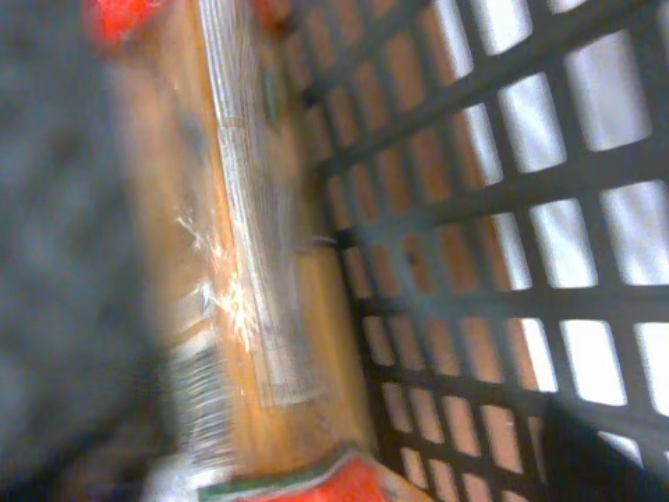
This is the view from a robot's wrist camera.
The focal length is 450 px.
Prompt: Distance, the surface at (142,371) to the surface at (604,23) (m)? Roughly is fine. Use a full sentence.
Response: In the real scene, the surface at (142,371) and the surface at (604,23) are separated by 0.22 metres, point to point.

Prompt: Based on this photo, what's the distance between the surface at (661,133) and the surface at (480,331) (m)? Roughly is fine. Use a full sentence.
Response: The direct distance between the surface at (661,133) and the surface at (480,331) works out to 0.09 metres.

Prompt: Is the lattice wall @ (538,208) more distant from the camera than 0.09 metres? Return a boolean.
Response: true

